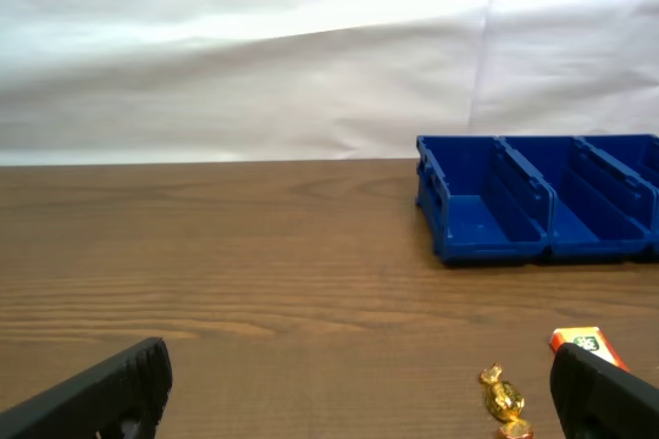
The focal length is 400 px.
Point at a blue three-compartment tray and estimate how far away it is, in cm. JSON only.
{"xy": [590, 195], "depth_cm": 44.4}
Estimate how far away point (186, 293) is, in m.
0.359
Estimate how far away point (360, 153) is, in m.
0.600
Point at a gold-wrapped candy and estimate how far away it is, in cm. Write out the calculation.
Position in the image: (503, 395)
Edge pixels: (489, 409), (522, 397)
Size in the image = √((522 - 489)² + (409 - 397)²) = 35 px
True size ≈ 2.4 cm
Distance from the camera = focal length × true size / size in the image = 400 × 2.4 / 35 = 27.4 cm
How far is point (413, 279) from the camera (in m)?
0.376
